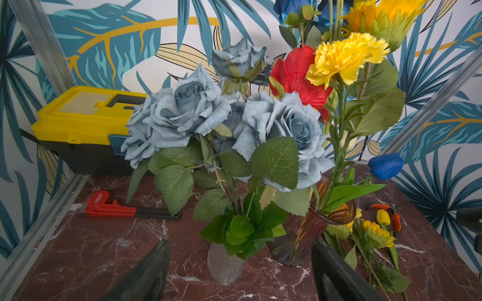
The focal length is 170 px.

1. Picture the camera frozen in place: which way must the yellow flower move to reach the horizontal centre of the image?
left
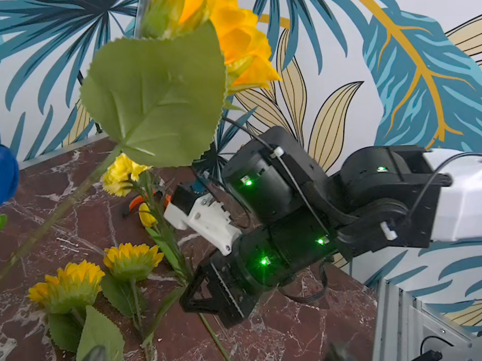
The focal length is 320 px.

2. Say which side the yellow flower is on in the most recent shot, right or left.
left
